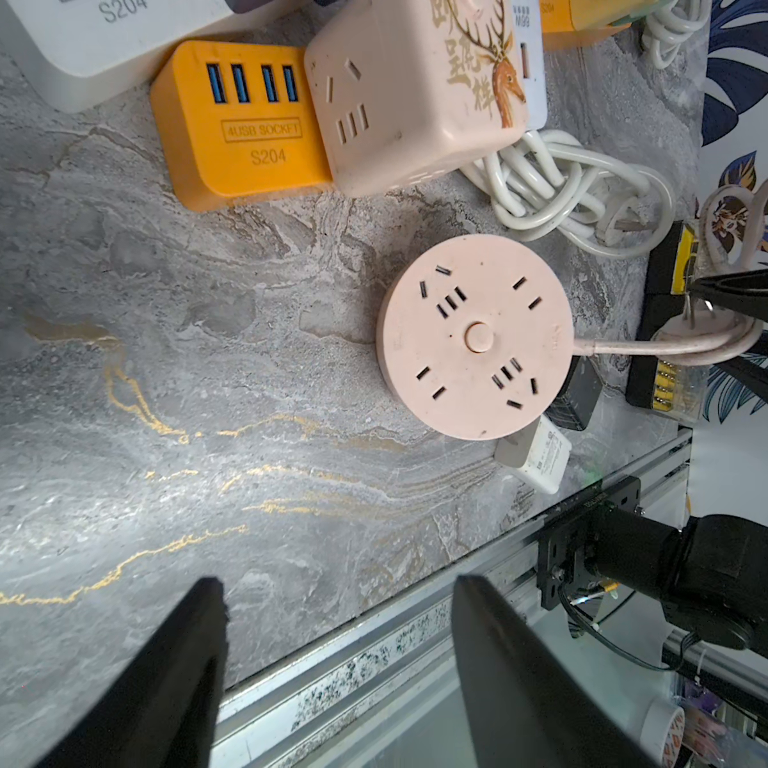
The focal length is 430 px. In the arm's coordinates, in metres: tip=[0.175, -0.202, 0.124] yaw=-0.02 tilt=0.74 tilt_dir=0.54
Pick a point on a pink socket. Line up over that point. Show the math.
Pink socket: at (475, 336)
Going straight down, the gripper lands at: (181, 465)
Offset right in the image ≈ 0.145 m
Offset up in the image ≈ 0.050 m
Image right, in the arm's axes = (cos(yaw), sin(yaw)) = (cos(-0.02), sin(-0.02)) = (1.000, -0.020)
Image up, in the arm's axes = (-sin(yaw), cos(yaw)) = (0.020, 1.000)
Move = offset right × image right + offset up × image up = 0.145 × (1.000, -0.020) + 0.050 × (0.020, 1.000) = (0.146, 0.047) m
Target = tip + move = (0.175, -0.202) + (0.146, 0.047) = (0.321, -0.155) m
Distance to move = √(0.146² + 0.047²) = 0.153 m
Lined up before the move (within 0.02 m)? 0.153 ≥ 0.02, so no
